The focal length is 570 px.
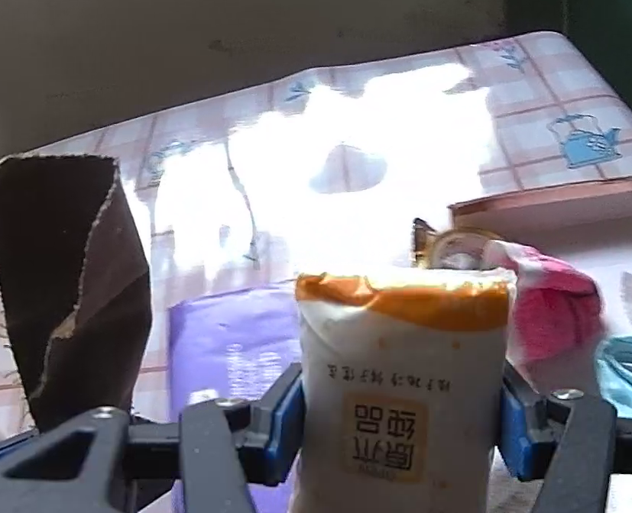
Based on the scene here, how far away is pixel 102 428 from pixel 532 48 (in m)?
0.544

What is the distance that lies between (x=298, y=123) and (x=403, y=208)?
15.2 centimetres

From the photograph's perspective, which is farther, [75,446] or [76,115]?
[76,115]

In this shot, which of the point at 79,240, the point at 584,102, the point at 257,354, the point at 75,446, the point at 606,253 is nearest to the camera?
the point at 75,446

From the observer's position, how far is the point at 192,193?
0.479m

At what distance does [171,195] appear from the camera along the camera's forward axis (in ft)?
1.583

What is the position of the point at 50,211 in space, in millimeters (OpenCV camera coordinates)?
(-78, -12, 154)

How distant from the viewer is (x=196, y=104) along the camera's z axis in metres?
0.570

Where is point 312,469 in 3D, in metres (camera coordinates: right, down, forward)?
(-0.002, 0.047, 0.119)

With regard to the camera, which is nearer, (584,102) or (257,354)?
(257,354)

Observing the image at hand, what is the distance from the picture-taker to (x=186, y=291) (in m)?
0.407

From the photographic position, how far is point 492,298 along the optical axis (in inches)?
4.24

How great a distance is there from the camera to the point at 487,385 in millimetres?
108

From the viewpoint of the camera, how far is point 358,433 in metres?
0.114

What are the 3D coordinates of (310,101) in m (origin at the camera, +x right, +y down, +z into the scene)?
(-0.007, -0.146, 0.526)

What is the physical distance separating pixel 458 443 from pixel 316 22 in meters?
1.108

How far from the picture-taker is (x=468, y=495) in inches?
4.27

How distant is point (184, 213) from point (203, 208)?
1.7 cm

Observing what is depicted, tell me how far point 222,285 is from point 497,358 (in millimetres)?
312

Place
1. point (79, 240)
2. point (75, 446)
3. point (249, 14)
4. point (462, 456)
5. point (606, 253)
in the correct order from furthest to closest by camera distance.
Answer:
point (249, 14), point (606, 253), point (79, 240), point (462, 456), point (75, 446)

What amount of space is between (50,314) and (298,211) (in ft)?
0.961

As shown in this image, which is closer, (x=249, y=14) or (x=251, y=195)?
(x=251, y=195)

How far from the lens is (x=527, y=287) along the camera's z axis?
10.50 inches
